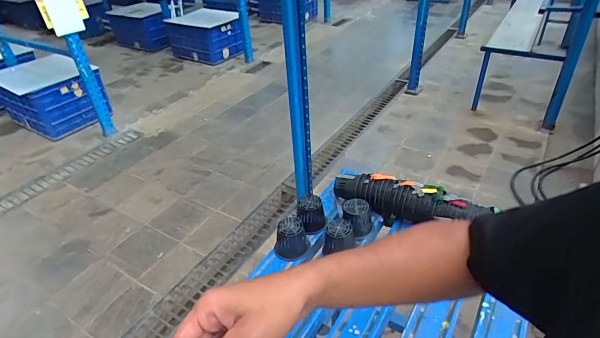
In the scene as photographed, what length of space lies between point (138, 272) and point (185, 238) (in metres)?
0.28

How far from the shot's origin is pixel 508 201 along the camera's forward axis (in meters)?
2.14

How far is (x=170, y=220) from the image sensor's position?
2148mm

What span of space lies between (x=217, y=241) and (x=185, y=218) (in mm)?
265

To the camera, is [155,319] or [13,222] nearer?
[155,319]

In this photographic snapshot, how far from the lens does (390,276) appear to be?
1.263 feet

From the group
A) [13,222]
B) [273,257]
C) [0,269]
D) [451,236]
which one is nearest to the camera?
[451,236]

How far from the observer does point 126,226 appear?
7.112ft

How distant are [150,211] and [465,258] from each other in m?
2.15

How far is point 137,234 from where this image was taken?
2024 millimetres

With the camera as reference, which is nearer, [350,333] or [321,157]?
[350,333]

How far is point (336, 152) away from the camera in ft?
8.62

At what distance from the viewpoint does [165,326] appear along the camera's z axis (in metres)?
1.65

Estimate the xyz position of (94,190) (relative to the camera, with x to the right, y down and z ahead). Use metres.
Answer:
(-1.312, 0.139, 2.383)

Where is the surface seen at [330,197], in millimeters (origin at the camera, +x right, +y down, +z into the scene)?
(78, 73, 947)

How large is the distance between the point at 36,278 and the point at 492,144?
2749 millimetres

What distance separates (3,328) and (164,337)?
0.76m

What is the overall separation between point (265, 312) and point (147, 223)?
2.05 meters

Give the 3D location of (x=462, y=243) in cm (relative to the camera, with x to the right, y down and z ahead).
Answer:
(17.4, 8.0, 39.9)

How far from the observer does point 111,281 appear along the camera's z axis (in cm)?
180.0

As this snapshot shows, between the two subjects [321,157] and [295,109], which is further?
[321,157]

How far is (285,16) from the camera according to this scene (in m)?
1.65

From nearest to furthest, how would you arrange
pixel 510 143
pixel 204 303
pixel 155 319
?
pixel 204 303
pixel 155 319
pixel 510 143
